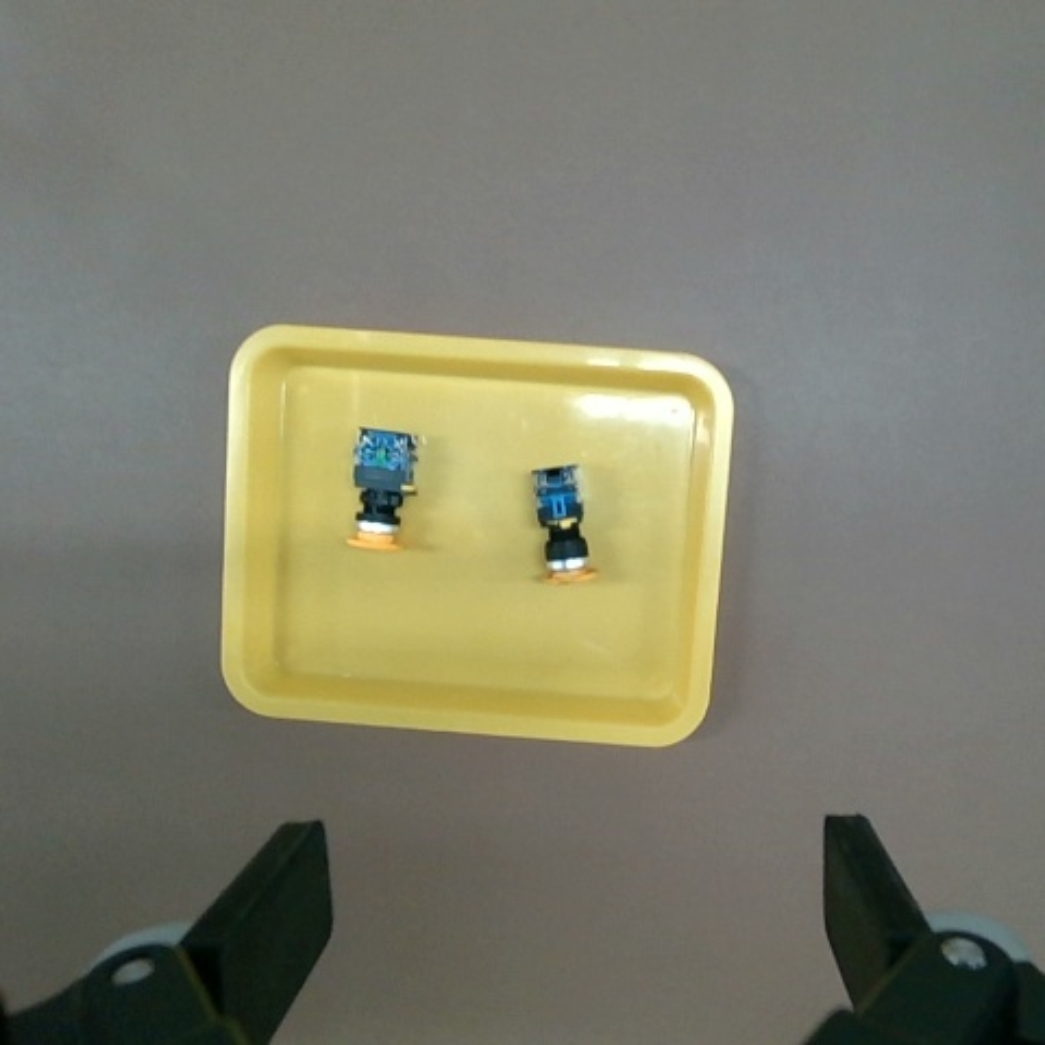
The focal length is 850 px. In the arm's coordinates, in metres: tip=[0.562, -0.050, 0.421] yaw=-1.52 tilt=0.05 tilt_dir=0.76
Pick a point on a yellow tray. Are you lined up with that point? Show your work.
Yellow tray: at (445, 632)
Going straight down, the gripper lands at: (632, 565)
Error right in the picture ~ -0.132 m
Error up in the picture ~ -0.045 m
Picture right, in the arm's axes = (cos(yaw), sin(yaw)) = (cos(-1.52), sin(-1.52)) = (0.051, -0.999)
Picture up, in the arm's axes = (-sin(yaw), cos(yaw)) = (0.999, 0.051)
Move = error right * picture right + error up * picture up = -0.132 * (0.051, -0.999) + (-0.045) * (0.999, 0.051) = (-0.052, 0.130) m
New position = tip + move = (0.562, -0.050) + (-0.052, 0.130) = (0.510, 0.080) m
Distance to move = sqrt((-0.052)**2 + 0.130**2) = 0.140 m
Lined up (within 0.02 m)? 0.140 >= 0.02, so no
